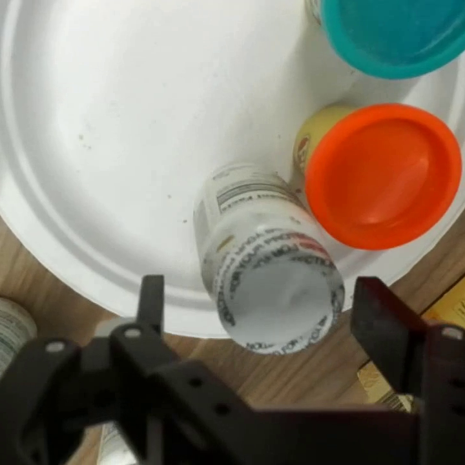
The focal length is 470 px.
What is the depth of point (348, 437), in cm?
8.8
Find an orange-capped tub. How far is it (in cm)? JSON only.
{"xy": [382, 177], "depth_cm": 16.1}
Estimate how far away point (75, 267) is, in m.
0.214
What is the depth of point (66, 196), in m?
0.210
